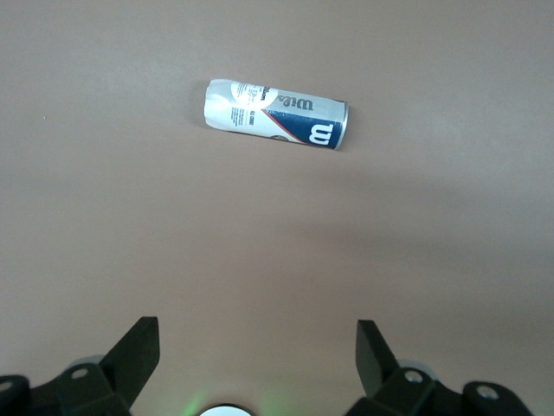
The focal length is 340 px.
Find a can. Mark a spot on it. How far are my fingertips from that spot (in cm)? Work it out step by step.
Where the fingertips would meet: at (258, 338), depth: about 16.4 cm
Can: at (266, 112), depth: about 48.7 cm
Ahead = object depth - fingertip depth = 48.7 - 16.4 = 32.3 cm
Right of the fingertips: about -0.9 cm
Down from the fingertips: about -20.7 cm
Straight-line distance = sqrt(ahead^2 + right^2 + down^2) = sqrt(32.3^2 + (-0.9)^2 + (-20.7)^2) = 38.4 cm
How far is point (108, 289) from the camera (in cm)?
62.6
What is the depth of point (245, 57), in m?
0.53
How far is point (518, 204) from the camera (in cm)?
60.0
